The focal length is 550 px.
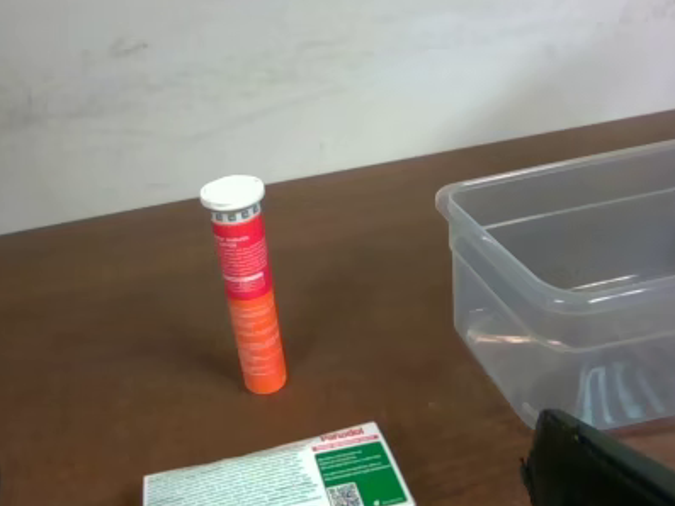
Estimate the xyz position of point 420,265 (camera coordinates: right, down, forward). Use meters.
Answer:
(0.066, 0.010, 0.462)

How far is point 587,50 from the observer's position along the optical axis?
0.660 meters

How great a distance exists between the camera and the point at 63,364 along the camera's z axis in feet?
1.256

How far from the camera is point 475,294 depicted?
1.107 ft

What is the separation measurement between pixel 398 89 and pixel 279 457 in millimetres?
465

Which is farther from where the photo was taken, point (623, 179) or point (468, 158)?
point (468, 158)

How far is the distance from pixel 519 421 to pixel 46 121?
516mm

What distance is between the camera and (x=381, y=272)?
0.459 meters

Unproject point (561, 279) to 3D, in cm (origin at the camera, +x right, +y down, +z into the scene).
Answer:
(15.4, 1.8, 40.5)

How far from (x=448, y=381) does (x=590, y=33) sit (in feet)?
1.617

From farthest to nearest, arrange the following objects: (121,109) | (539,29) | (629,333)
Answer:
(539,29) → (121,109) → (629,333)

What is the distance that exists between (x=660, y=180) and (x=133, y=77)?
1.539ft

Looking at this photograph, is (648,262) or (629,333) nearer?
(629,333)

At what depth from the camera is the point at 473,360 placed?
363mm

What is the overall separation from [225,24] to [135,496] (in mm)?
448

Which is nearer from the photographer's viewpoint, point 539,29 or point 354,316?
point 354,316

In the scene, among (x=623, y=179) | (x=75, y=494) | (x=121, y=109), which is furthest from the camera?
(x=121, y=109)

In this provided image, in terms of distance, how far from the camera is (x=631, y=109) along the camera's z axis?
2.330 feet

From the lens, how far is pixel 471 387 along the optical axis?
1.124 ft

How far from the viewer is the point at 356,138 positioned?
2.097ft

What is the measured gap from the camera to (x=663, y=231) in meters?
0.410

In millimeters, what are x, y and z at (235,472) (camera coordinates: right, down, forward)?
(-49, 106, 261)

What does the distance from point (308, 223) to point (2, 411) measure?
0.310 metres
